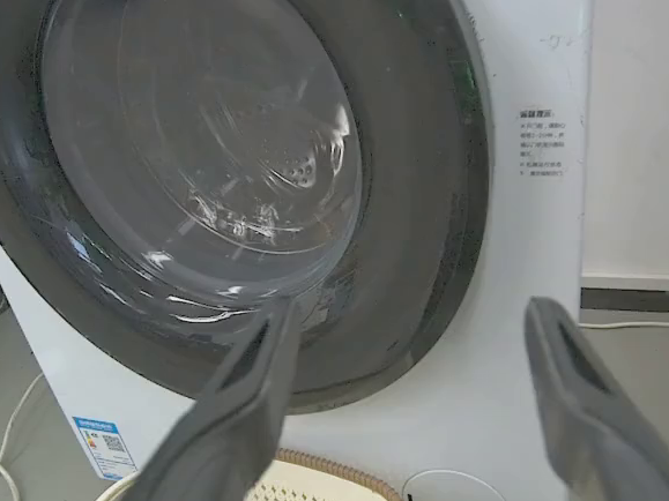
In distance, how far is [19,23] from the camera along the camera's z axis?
0.490 m

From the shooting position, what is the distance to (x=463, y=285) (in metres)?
0.391

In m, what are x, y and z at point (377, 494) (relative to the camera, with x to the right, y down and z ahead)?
(0.041, 0.239, 0.540)

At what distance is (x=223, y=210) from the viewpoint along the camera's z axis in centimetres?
54.7

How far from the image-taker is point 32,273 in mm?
586

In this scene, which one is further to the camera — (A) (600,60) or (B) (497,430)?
(A) (600,60)

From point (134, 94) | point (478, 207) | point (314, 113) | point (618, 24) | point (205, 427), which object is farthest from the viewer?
point (618, 24)

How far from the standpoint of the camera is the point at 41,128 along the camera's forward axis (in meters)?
0.546

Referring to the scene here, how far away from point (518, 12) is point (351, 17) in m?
0.104

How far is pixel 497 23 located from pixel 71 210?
423 mm

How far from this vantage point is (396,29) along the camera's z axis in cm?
34.8

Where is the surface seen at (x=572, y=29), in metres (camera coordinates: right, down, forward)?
(0.146, -0.137, 0.341)

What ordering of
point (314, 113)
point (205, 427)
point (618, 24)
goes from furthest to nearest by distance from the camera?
point (618, 24) → point (314, 113) → point (205, 427)

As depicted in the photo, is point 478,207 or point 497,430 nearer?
point 478,207

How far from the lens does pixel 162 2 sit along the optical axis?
460 millimetres

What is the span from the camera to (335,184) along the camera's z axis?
476mm

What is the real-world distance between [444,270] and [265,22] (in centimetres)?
22.6

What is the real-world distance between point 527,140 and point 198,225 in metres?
0.328

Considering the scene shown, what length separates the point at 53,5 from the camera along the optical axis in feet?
1.585

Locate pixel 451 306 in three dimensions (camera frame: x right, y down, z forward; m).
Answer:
(0.084, 0.041, 0.404)

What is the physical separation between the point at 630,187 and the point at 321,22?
699mm

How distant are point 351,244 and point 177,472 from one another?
0.370 m
